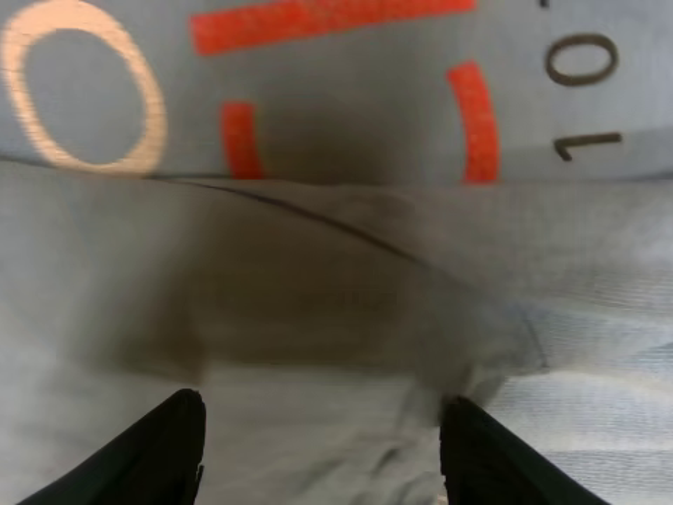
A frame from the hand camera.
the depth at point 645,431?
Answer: 10.8 centimetres or so.
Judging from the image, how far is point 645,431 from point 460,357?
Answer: Estimated: 5.1 centimetres.
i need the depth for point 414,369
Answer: I'd say 10.0 centimetres.
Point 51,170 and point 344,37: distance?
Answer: I get 7.1 centimetres.
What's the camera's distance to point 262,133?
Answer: Maybe 9.7 centimetres.
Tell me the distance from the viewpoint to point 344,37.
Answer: Approximately 9.1 centimetres.
